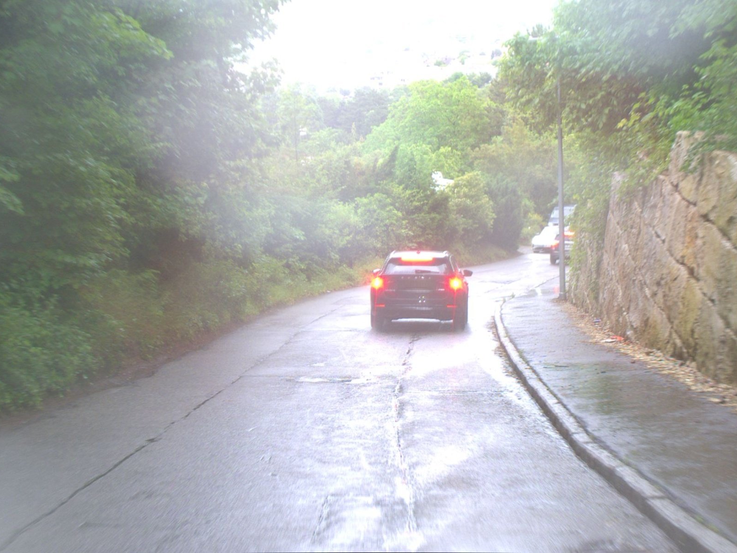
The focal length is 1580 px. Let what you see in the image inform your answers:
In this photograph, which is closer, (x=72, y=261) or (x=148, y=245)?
(x=72, y=261)

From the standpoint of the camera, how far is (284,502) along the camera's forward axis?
9.76 meters

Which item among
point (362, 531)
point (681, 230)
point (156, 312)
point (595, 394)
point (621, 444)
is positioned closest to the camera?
point (362, 531)

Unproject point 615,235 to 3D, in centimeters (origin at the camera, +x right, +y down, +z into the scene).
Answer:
(434, -71, 2773)

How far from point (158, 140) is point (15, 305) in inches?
337

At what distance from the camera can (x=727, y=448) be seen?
11.0 metres

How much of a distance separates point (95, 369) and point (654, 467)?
8586 mm

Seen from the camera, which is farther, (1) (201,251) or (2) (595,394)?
(1) (201,251)

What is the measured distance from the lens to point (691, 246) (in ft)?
59.3

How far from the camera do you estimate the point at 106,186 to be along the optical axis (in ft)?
58.2

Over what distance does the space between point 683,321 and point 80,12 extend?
25.1 ft

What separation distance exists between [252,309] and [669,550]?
79.4 feet

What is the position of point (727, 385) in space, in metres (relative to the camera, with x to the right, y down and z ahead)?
(3.38, 1.02, 14.87)

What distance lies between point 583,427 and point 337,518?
161 inches

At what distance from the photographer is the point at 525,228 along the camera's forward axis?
77.8 metres

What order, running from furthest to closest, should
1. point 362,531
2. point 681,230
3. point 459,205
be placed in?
point 459,205
point 681,230
point 362,531

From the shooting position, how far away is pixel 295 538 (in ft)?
27.8

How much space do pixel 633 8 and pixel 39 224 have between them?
10.6m

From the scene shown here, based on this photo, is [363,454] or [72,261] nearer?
[363,454]

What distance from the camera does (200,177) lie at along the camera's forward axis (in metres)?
25.3

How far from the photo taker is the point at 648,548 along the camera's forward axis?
8207mm

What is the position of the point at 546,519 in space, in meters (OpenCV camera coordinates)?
(1.03, 1.39, 9.12)

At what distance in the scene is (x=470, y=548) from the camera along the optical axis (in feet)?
27.1
